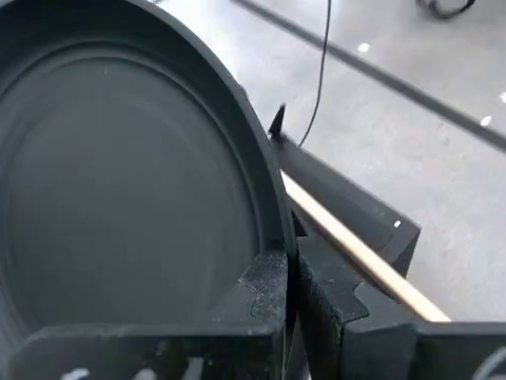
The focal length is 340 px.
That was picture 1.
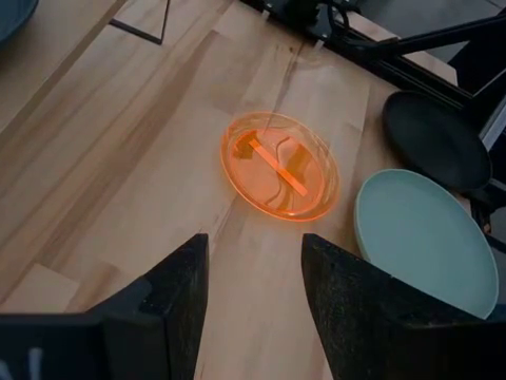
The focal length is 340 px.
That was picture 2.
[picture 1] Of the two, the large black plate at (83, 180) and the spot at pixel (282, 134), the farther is the spot at pixel (282, 134).
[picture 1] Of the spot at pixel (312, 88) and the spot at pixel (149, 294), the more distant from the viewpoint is the spot at pixel (312, 88).
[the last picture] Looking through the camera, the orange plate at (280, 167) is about 443 mm away.
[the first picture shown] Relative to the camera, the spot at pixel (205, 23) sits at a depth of 2216 mm.
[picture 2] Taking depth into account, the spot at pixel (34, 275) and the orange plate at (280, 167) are 295 mm apart.
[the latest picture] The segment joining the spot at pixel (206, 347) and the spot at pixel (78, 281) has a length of 127 mm.
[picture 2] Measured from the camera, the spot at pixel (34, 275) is 275 mm away.
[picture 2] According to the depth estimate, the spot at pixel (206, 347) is 301 mm from the camera.
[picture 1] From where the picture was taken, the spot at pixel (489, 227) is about 1222 mm away.
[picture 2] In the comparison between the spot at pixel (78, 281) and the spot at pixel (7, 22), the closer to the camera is the spot at pixel (7, 22).
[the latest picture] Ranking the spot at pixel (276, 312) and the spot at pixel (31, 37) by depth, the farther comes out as the spot at pixel (276, 312).
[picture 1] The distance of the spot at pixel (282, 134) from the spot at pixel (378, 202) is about 333 mm.
